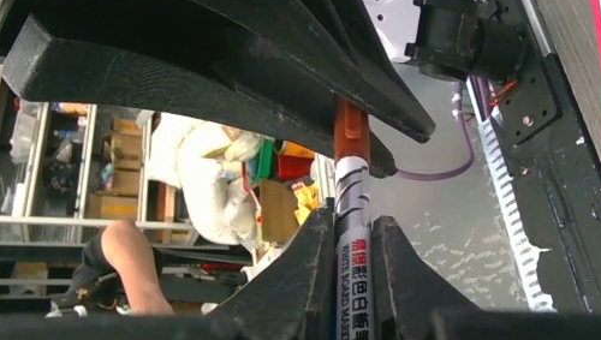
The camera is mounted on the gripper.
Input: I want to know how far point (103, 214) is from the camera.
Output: 3.852 m
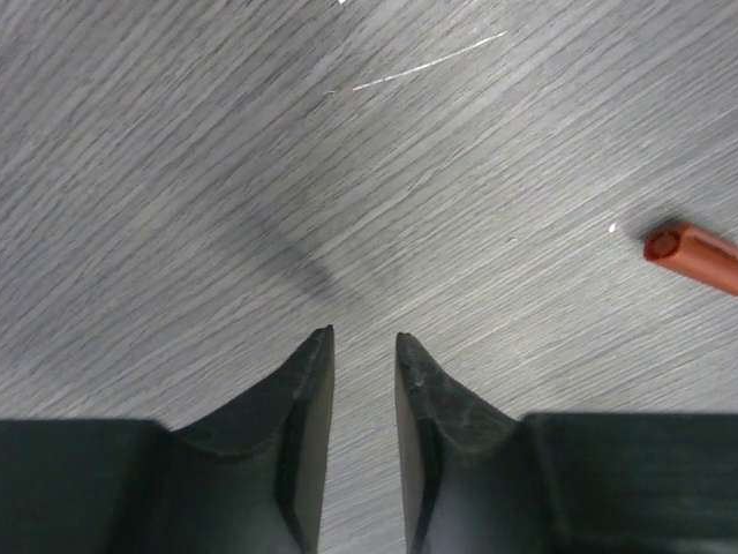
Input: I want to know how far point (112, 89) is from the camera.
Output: 0.113 m
